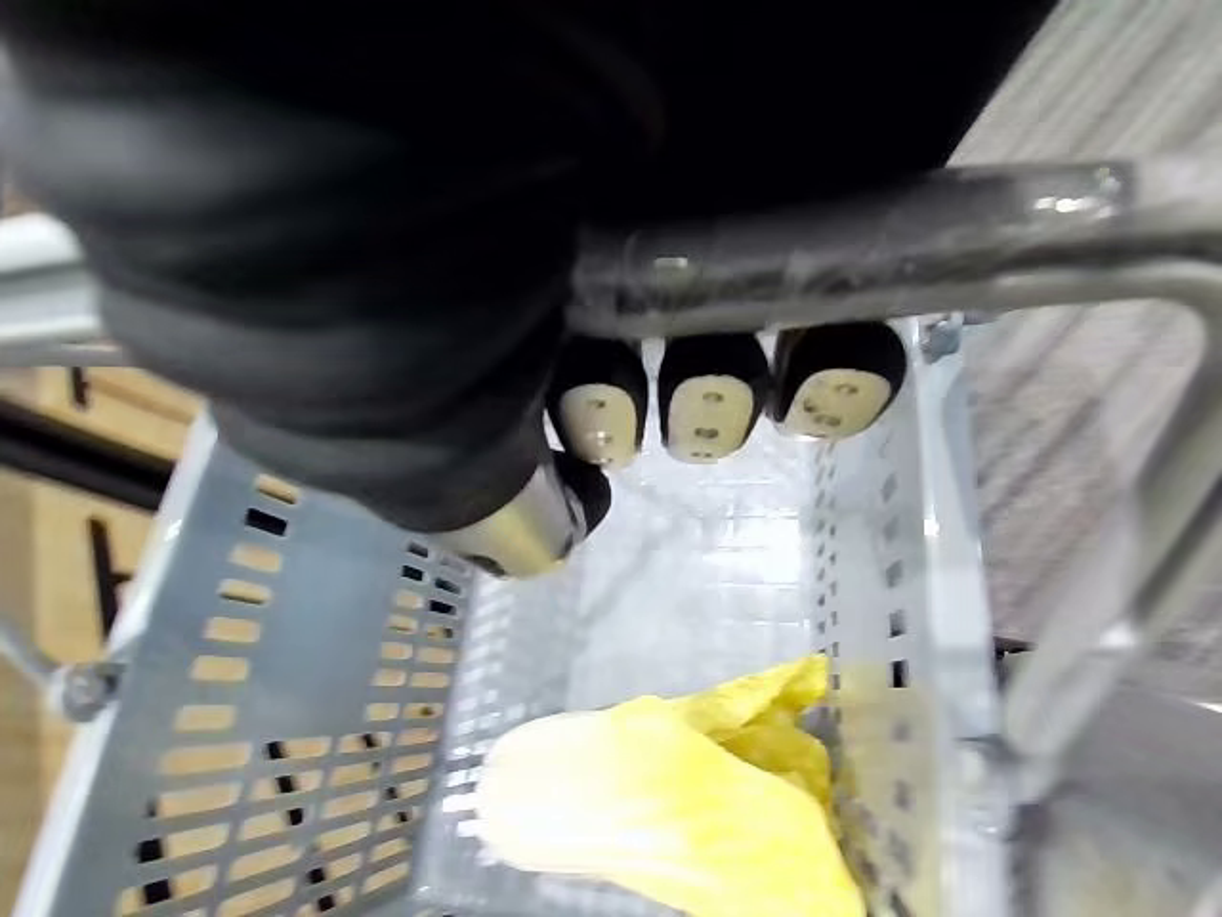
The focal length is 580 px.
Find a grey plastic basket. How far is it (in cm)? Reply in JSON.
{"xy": [711, 577], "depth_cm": 33.9}
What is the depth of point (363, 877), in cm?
27.5
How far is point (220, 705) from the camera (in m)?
0.213
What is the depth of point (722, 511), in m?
0.349
